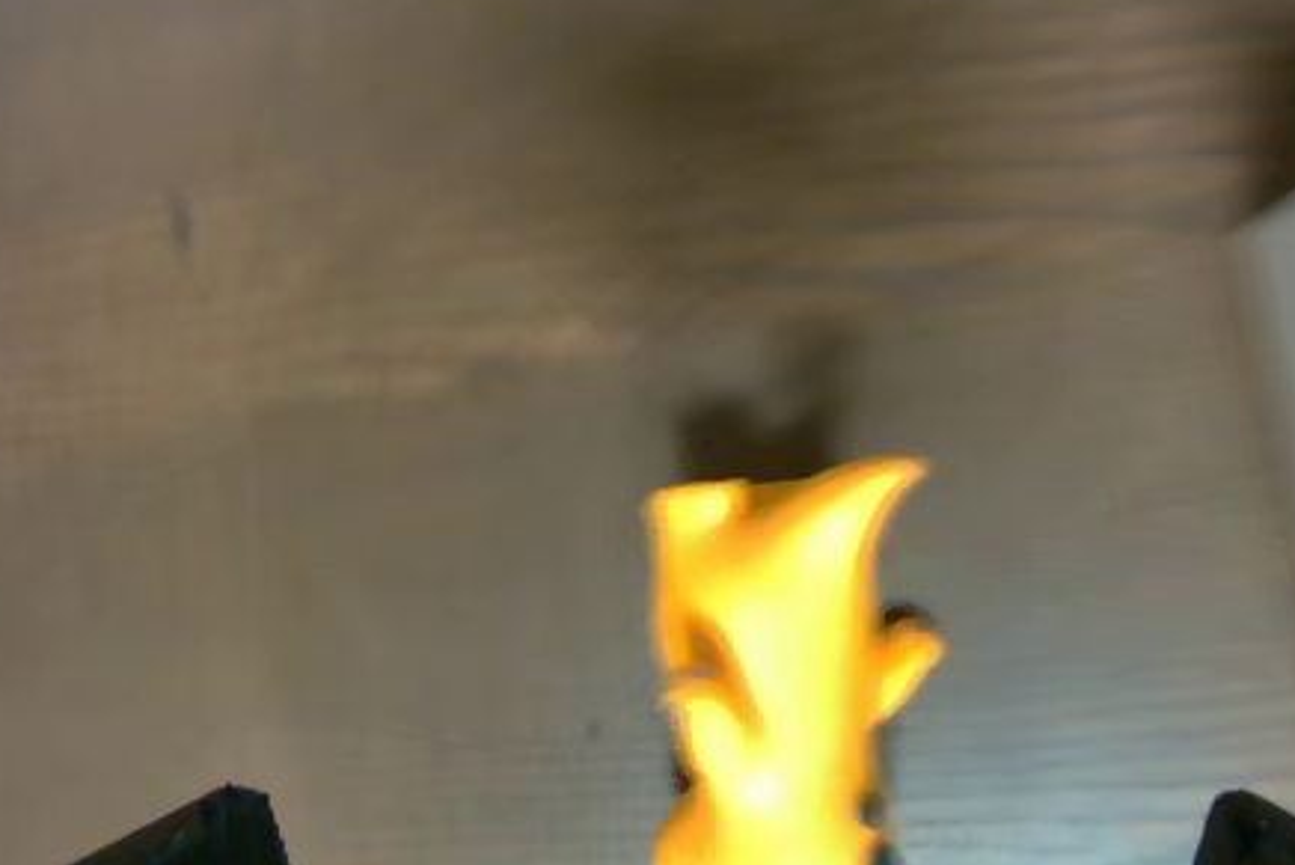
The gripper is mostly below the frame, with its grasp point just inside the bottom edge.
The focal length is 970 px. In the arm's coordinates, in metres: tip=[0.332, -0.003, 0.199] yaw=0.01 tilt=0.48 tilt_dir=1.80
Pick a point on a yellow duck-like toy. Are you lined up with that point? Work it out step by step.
Yellow duck-like toy: pixel (791, 673)
Spot straight below the gripper: (785, 640)
Gap right in the picture ≈ 0.002 m
Gap up in the picture ≈ -0.009 m
Picture right, in the arm's axes = (cos(yaw), sin(yaw)) = (cos(0.01), sin(0.01)) = (1.000, 0.010)
Picture up, in the arm's axes = (-sin(yaw), cos(yaw)) = (-0.010, 1.000)
Move = gap right · picture right + gap up · picture up = 0.002 · (1.000, 0.010) + (-0.009) · (-0.010, 1.000) = (0.002, -0.009) m
Target = tip + move = (0.332, -0.003) + (0.002, -0.009) = (0.334, -0.012) m
Distance to move = √(0.002² + (-0.009)²) = 0.009 m
Lined up (within 0.02 m)? 0.009 < 0.02, so yes
